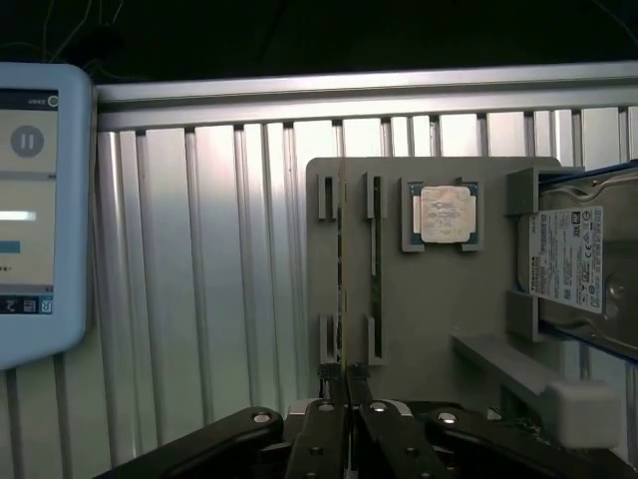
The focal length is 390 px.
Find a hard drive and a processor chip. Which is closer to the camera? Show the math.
Hard drive: at (573, 261), depth: about 24.2 cm
Processor chip: at (442, 215), depth: about 29.8 cm
Comparison: 24.2 < 29.8
Closer: hard drive
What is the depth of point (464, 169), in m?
0.312
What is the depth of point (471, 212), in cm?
29.9
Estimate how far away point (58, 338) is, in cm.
27.8
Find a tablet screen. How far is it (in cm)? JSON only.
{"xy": [40, 200], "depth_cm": 28.1}
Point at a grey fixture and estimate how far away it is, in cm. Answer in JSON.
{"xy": [430, 309], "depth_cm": 31.3}
